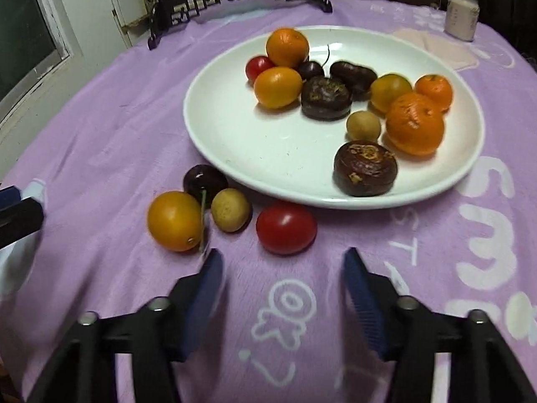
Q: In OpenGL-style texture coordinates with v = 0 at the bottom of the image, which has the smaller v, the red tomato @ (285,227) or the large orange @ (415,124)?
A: The red tomato.
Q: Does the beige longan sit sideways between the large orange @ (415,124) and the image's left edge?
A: Yes.
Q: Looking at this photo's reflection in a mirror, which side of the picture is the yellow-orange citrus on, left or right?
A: Right.
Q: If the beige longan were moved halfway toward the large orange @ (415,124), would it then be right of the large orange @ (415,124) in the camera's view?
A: No.
